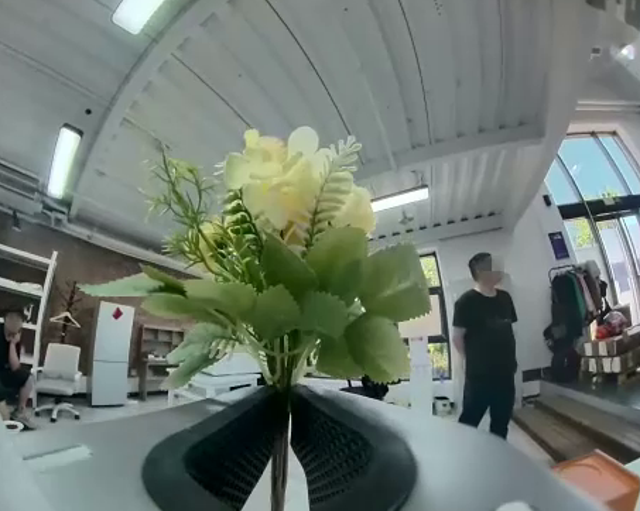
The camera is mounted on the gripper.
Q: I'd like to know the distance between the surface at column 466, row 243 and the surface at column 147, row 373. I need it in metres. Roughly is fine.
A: Best guess: 5.70 m.
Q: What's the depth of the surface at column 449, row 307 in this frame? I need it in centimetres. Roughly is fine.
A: Looks like 317 cm.
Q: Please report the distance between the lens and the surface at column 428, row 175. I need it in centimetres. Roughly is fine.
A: Maybe 245 cm.
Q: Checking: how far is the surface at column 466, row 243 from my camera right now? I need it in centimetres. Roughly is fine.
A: Its depth is about 333 cm.
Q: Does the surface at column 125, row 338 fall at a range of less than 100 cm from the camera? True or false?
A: False.
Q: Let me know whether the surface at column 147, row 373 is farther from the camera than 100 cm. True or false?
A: True.
